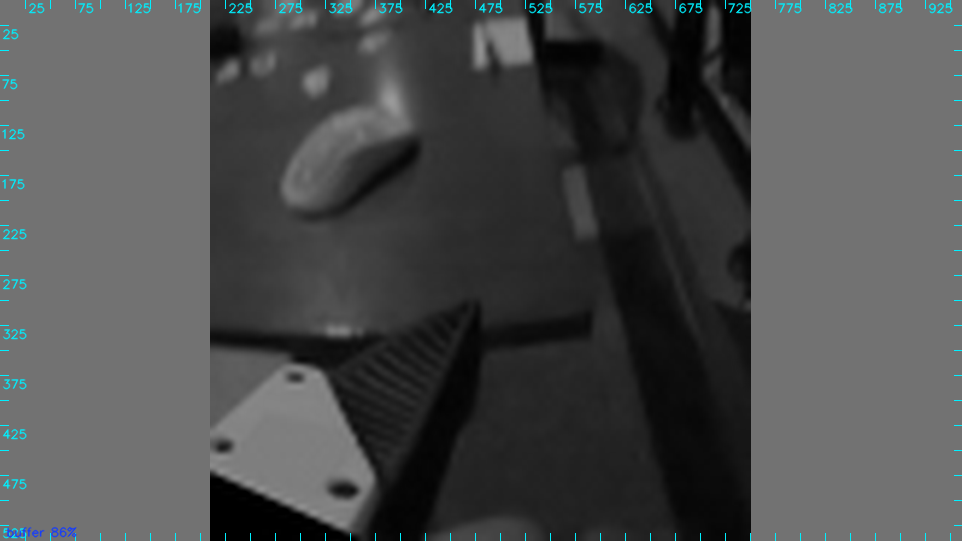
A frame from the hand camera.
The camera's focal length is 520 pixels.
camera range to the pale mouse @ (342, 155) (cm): 38.0
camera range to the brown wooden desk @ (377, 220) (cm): 37.4
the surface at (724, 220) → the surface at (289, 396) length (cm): 124.8
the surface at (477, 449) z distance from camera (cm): 105.5
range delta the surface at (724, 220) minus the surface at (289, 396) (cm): 106.6
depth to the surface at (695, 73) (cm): 117.2
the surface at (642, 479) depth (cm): 96.4
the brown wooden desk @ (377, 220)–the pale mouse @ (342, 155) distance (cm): 5.8
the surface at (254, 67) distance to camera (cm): 53.9
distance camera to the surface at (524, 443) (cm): 105.1
